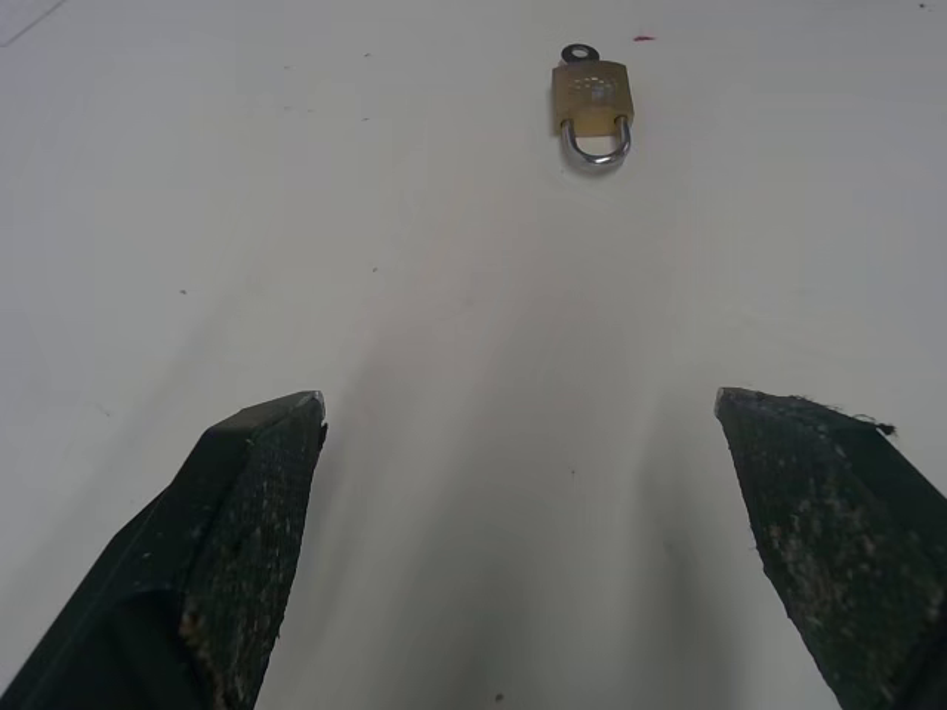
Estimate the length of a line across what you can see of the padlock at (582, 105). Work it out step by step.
Physical size ≈ 2.4 cm
Endpoints: (552, 105), (632, 105)
Size in the image = 632 - 552 = 80 px
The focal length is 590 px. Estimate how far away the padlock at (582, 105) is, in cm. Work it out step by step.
Depth = focal length · physical size / size in the image = 590 · 2.4 / 80 = 17.7 cm
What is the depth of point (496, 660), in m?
0.117
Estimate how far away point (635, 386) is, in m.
0.143
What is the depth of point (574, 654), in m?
0.117
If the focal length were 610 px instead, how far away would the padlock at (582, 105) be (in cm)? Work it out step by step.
Depth = focal length · physical size / size in the image = 610 · 2.4 / 80 = 18.3 cm
